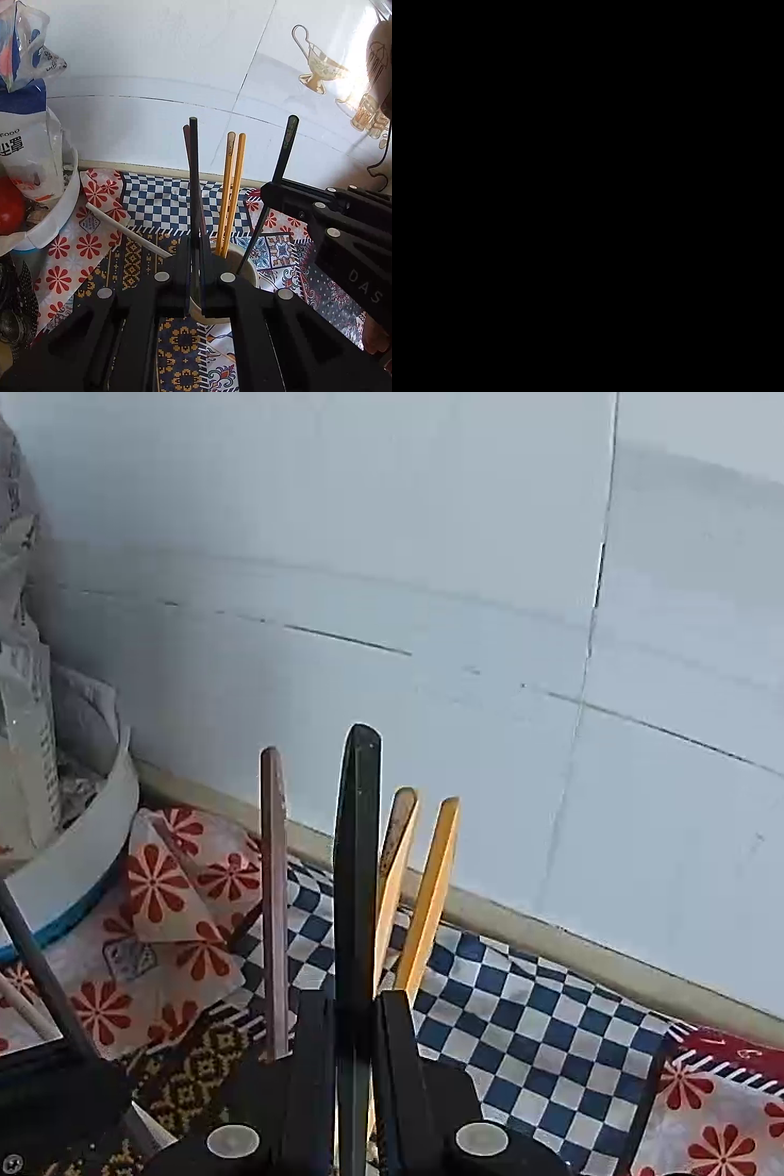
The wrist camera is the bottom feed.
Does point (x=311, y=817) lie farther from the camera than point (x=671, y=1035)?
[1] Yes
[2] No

1

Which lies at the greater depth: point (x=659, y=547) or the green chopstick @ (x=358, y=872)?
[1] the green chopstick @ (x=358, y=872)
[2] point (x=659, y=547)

2

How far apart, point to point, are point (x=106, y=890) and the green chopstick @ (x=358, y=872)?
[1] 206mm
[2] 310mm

2

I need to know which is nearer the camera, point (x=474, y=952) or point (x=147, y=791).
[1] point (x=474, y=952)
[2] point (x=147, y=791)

1

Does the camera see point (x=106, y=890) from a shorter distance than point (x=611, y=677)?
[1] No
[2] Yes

1

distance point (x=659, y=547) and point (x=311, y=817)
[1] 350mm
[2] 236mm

2

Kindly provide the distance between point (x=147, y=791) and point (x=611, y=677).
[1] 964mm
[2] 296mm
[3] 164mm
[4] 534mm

2

